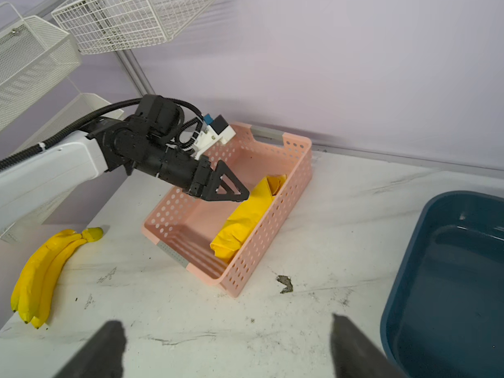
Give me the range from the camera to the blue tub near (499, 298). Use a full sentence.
The range from the camera to the blue tub near (499, 298) is 335 mm.
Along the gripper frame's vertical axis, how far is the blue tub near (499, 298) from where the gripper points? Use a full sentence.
The gripper's vertical error to the blue tub near (499, 298), expressed in its own frame, is 189 mm down.
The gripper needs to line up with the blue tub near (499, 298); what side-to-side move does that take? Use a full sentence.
To be in line with the blue tub near (499, 298), the fingertips should slide 339 mm right.
